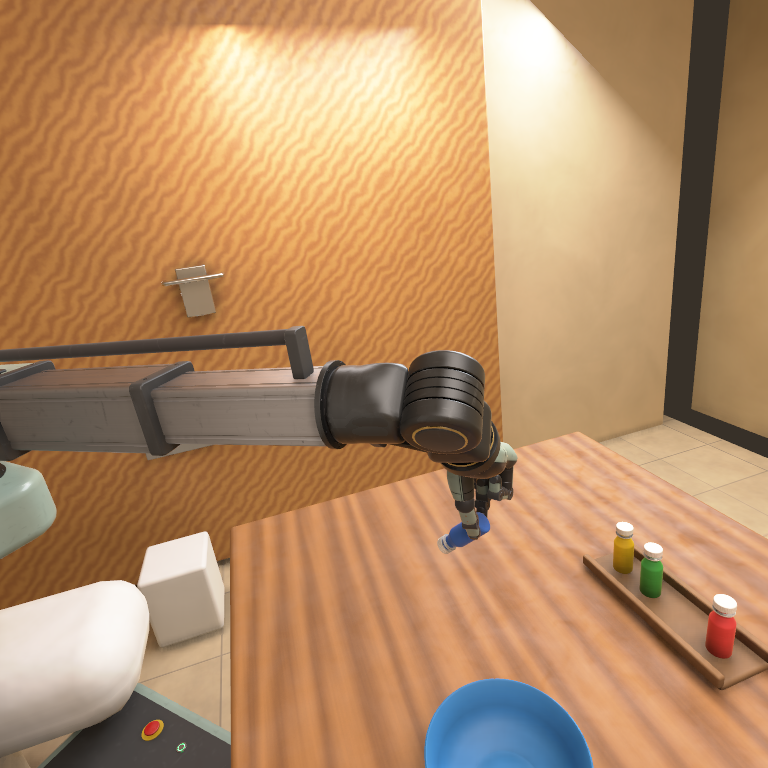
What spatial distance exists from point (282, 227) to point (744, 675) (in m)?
1.671

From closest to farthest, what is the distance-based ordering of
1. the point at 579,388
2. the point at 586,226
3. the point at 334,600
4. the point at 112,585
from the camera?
the point at 334,600 → the point at 112,585 → the point at 586,226 → the point at 579,388

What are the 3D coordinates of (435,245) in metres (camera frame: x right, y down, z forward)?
(0.205, -0.550, 1.917)

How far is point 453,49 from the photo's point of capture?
1.727 m

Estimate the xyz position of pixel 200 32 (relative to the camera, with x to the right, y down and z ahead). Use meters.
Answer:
(-0.569, -1.090, 1.497)

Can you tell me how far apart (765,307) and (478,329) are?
144.2 centimetres

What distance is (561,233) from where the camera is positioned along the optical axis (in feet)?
7.145

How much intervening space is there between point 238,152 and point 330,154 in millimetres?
313

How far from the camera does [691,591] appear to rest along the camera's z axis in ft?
2.068

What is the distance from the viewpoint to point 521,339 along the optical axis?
7.469 ft

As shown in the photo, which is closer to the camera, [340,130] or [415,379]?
[415,379]

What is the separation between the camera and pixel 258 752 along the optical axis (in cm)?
52.7

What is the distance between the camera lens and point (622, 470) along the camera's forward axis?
947 millimetres

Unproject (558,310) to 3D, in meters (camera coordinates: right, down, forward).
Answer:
(0.828, -0.349, 2.291)

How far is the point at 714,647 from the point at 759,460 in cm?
220.1

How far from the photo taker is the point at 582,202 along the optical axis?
216.4cm

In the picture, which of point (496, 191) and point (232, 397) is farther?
point (496, 191)

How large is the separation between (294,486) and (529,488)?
1.310m

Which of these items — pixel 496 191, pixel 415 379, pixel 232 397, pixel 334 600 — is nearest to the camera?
pixel 415 379

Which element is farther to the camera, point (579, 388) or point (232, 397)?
point (579, 388)

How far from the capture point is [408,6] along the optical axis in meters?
1.646

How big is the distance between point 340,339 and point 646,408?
1.790 metres

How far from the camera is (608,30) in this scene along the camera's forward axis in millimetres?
1974
